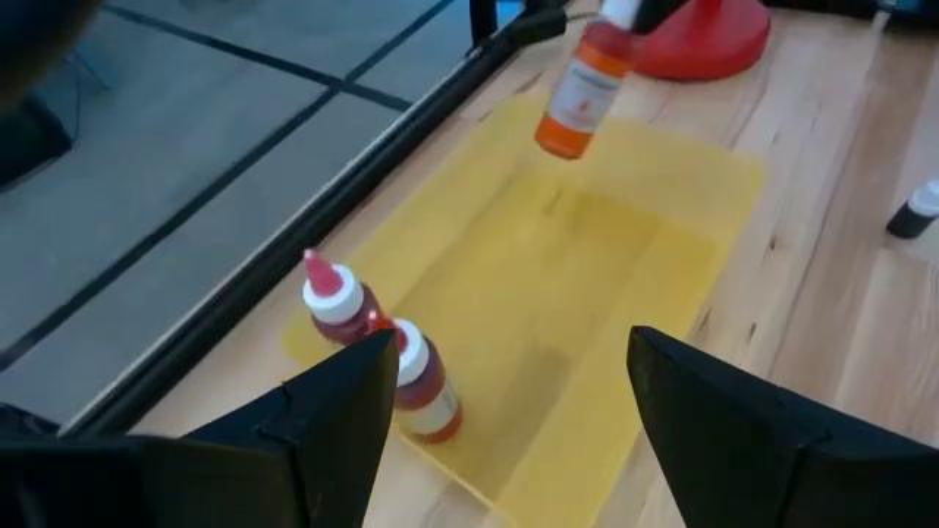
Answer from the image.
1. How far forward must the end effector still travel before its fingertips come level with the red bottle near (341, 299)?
~113 millimeters
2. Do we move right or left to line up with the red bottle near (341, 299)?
left
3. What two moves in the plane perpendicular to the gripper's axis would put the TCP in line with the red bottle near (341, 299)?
74 millimeters left; 36 millimeters down
